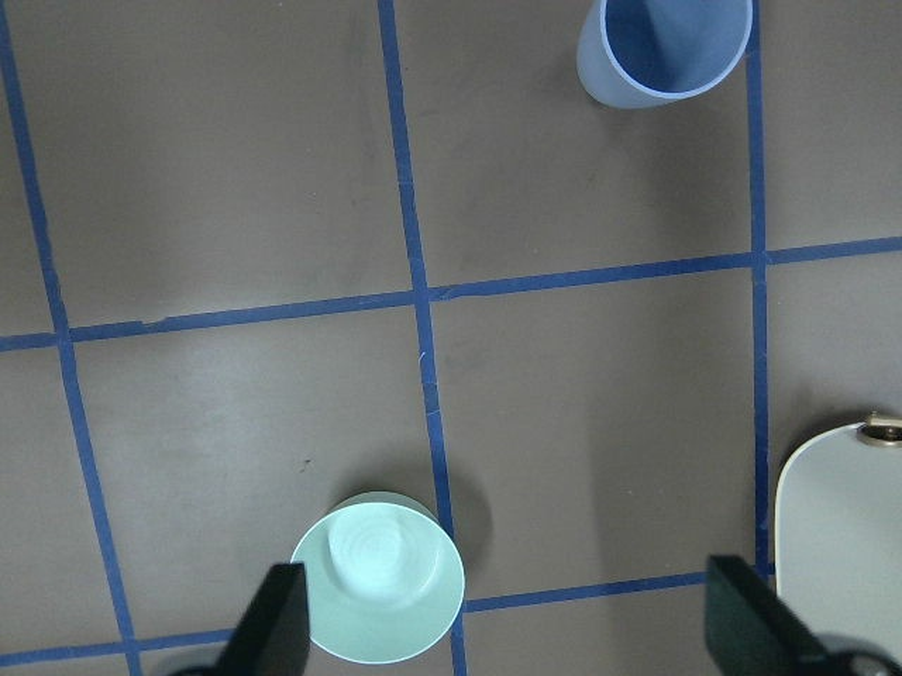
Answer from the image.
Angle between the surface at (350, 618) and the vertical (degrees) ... 25°
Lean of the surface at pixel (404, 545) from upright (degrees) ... 85°
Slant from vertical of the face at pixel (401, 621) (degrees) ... 18°
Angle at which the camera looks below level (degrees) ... 79°
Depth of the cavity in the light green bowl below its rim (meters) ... 0.041 m
